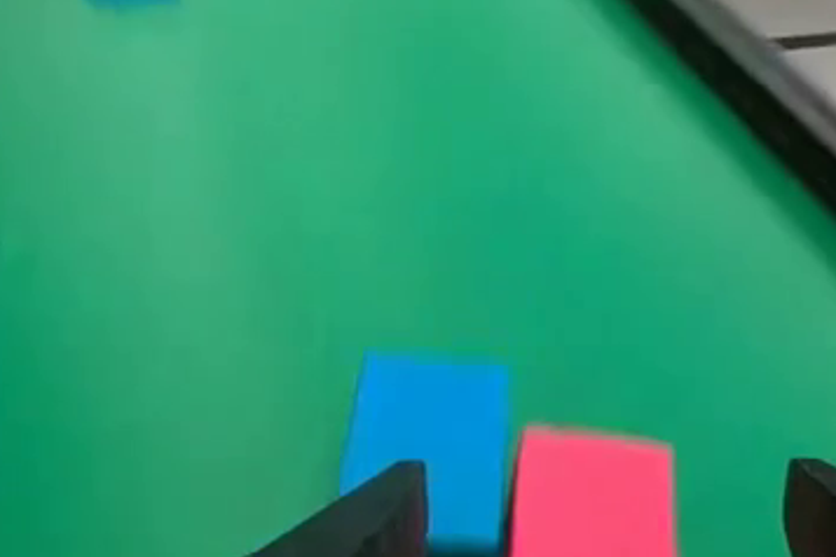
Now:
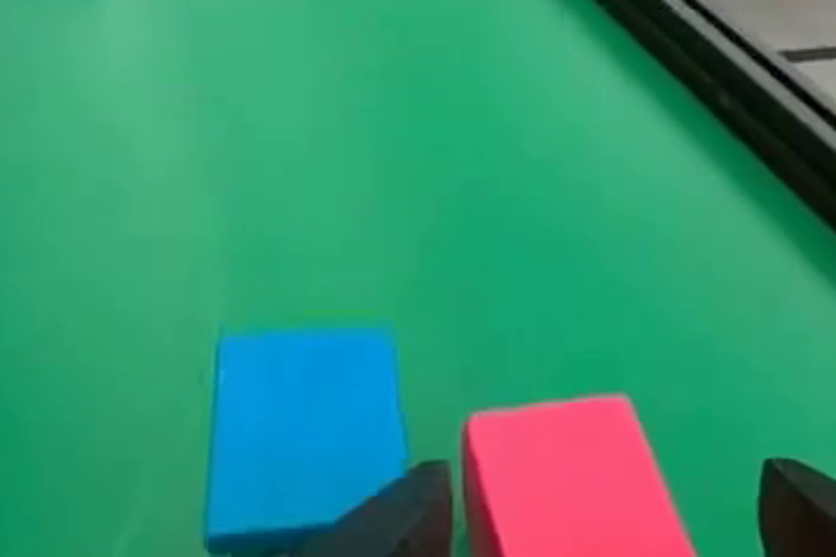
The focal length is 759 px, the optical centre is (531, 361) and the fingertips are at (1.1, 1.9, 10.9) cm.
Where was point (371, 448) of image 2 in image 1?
[480, 468]
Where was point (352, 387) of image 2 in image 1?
[465, 413]
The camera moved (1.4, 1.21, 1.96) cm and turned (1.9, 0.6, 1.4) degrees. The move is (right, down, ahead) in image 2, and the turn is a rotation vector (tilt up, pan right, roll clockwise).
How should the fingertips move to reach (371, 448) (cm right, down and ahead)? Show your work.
Match in image 1: (480, 468)
Lens distortion: small
Corrected for the turn = (480, 468) rotated by (-1.9, -0.6, -1.4) degrees = (475, 495)
Parallax in x = 475 − 371 = 104 px
Pixels from centre = 475 − 531 = -56 px
Depth = (focal length × move right − pixels from centre × move ahead) ÷ parallax = (759 × 1.4 − (-56) × 1.96) ÷ 104 = (1062.6 − (-109.76)) ÷ 104 = 1172.36 ÷ 104 = 11.3 cm
Right of the camera = (x − centre x) × depth ÷ focal length = (371 − 531) × 11.3 ÷ 759 = -2.4 cm
Down from the camera = (y − centre y) × depth ÷ focal length = (448 − 361) × 11.3 ÷ 759 = 1.3 cm
Offset = (right, down, depth) − fingertips = (-2.4, 1.3, 11.3) − (1.1, 1.9, 10.9) = (-3.5, -0.6, 0.4) cm
Between the fingers? maybe
